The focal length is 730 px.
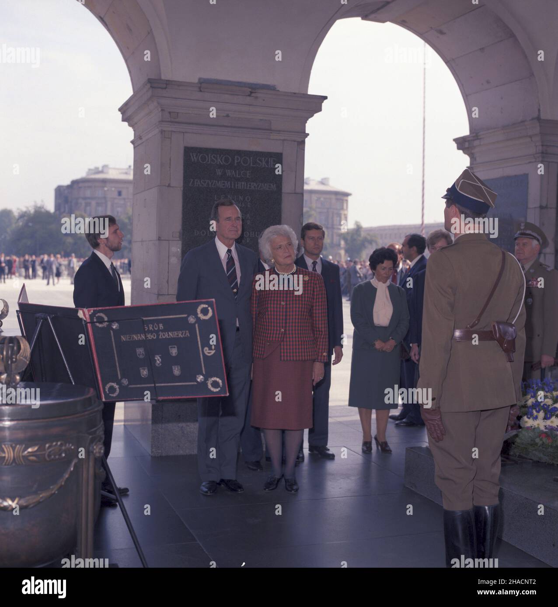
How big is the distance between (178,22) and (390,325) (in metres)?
3.19

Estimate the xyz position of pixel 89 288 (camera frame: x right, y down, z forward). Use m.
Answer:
(-1.24, -0.10, 4.82)

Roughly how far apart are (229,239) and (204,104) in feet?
5.80

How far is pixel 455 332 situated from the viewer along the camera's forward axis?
346 cm

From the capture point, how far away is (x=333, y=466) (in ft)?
19.2

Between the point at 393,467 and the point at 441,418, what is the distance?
243 centimetres

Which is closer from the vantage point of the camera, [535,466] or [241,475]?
[535,466]

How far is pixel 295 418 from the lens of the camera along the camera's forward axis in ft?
16.4

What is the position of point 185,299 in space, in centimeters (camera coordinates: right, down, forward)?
(-65, -3, 514)

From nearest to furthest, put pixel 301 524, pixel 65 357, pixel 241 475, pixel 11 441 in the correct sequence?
pixel 11 441, pixel 65 357, pixel 301 524, pixel 241 475

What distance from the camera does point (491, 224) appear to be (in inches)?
322

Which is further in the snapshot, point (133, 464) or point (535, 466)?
point (133, 464)

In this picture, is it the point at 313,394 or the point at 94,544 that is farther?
the point at 313,394

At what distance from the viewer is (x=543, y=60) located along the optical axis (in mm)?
7949

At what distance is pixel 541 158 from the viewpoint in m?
8.09

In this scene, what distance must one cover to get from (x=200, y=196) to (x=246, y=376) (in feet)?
6.27

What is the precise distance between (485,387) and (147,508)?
237 centimetres

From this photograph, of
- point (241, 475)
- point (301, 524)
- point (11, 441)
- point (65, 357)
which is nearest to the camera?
point (11, 441)

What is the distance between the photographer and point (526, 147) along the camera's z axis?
816cm

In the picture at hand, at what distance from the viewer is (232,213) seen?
5.12 m

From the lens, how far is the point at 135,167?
728cm

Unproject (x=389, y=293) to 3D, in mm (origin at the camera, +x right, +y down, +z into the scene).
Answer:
(940, -87, 6227)

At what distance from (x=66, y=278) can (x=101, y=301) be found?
48088mm
